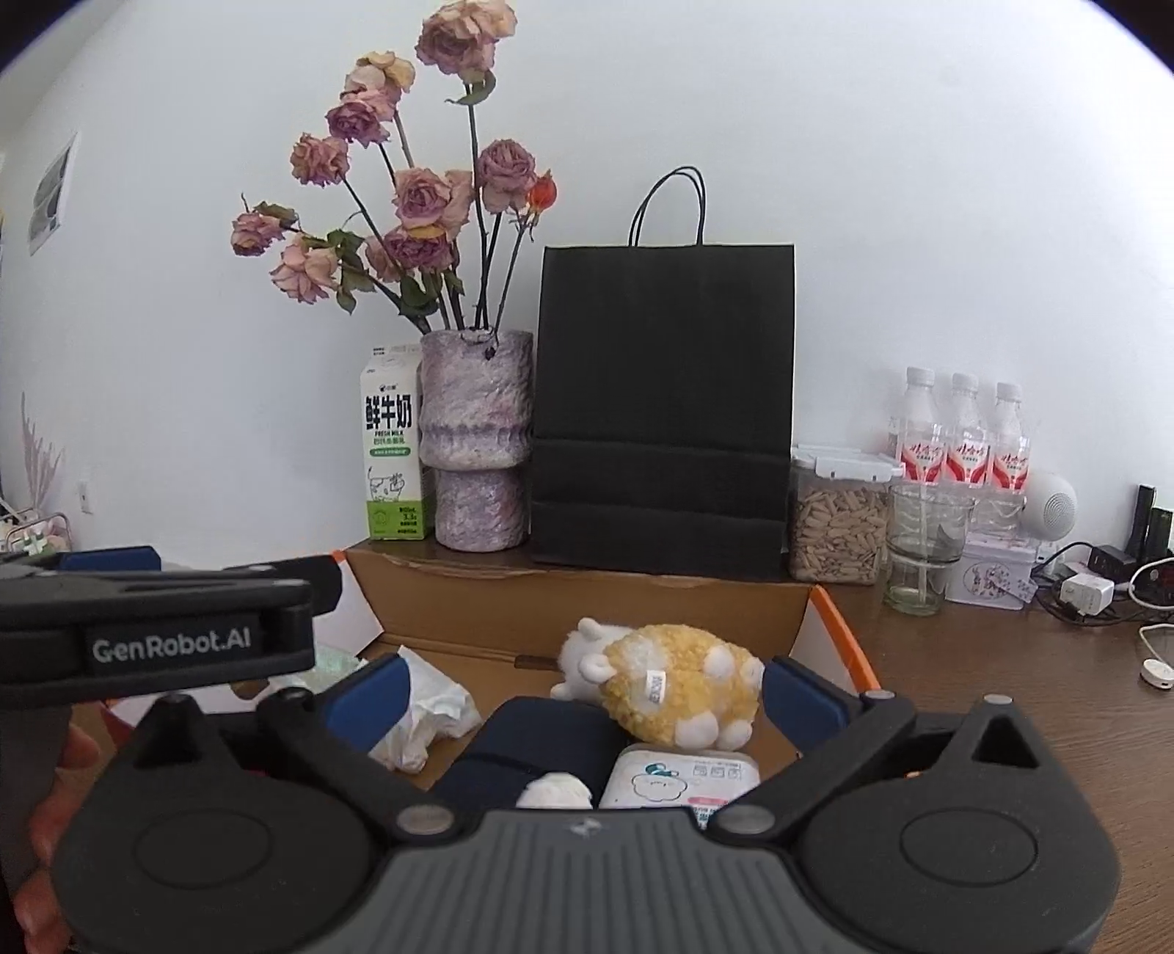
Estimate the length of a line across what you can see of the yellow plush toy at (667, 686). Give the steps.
True span ~ 5.1 cm
Edge pixels: (656, 744), (679, 625)
Apparent span = sqrt((679 - 656)**2 + (744 - 625)**2) = 121 px
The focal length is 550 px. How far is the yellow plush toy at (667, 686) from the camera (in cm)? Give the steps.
Depth = focal length * true span / apparent span = 550 * 5.1 / 121 = 23.2 cm
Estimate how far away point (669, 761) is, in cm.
20.8
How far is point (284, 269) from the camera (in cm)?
43.4
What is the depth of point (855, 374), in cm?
54.4
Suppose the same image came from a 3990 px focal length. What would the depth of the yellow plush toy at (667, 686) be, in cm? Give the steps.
Depth = focal length * true span / apparent span = 3990 * 5.1 / 121 = 168.2 cm
